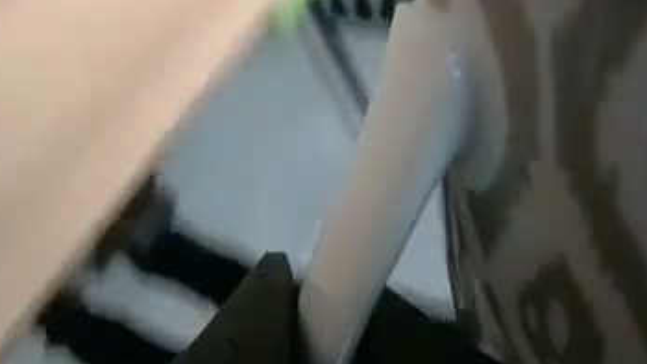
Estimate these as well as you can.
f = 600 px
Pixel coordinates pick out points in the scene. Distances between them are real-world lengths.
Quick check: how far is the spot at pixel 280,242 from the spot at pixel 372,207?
~1.921 metres.
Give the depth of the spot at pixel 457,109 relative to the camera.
~0.076 metres.
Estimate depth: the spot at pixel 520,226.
~0.083 metres.
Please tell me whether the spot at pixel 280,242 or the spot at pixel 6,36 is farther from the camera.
The spot at pixel 280,242.
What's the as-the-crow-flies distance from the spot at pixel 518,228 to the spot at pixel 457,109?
~0.019 metres.
